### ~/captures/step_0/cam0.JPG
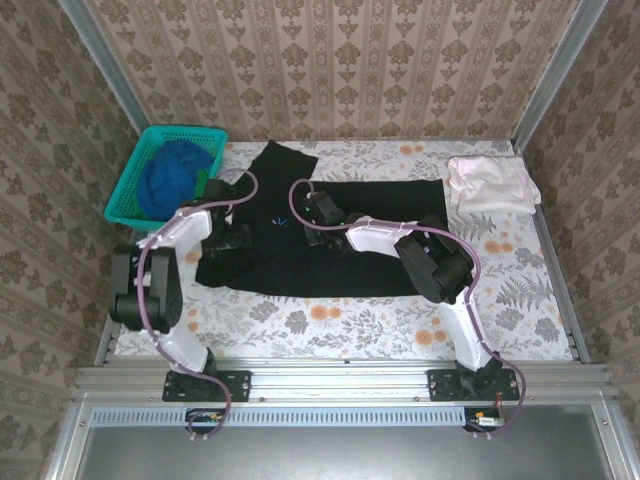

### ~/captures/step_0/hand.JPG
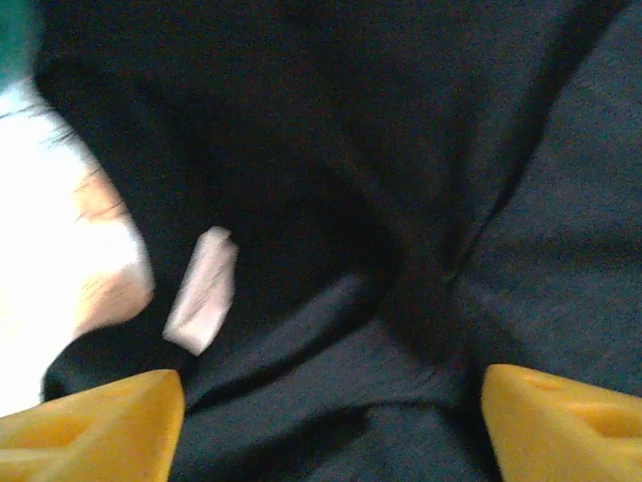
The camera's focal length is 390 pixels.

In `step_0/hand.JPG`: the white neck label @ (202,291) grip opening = 0.7 inches
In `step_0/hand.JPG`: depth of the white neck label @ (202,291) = 5.1 inches
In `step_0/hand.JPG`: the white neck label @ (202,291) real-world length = 1.7 inches
